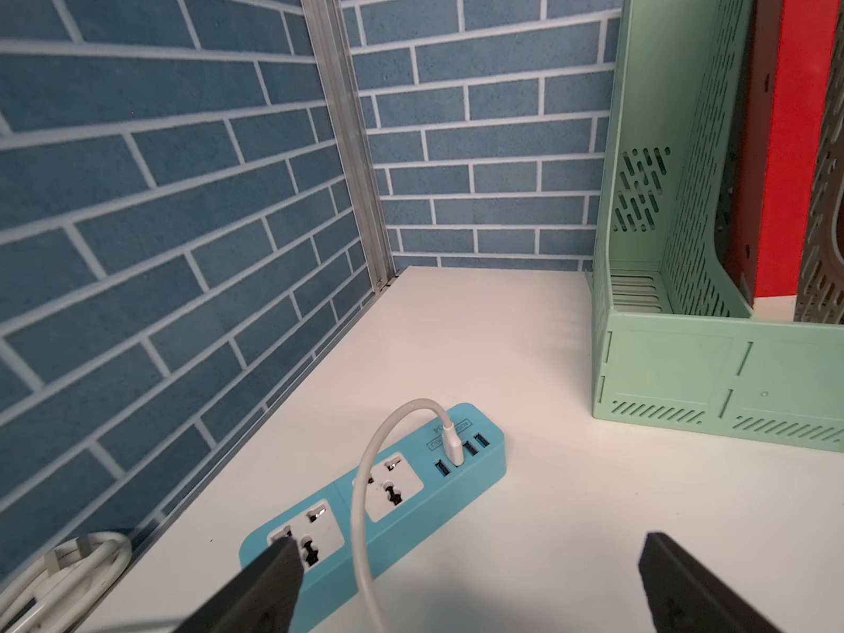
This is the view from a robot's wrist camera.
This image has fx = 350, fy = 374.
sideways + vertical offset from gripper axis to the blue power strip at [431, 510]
2 cm to the left, then 9 cm down
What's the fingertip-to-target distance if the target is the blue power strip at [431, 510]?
roughly 12 cm
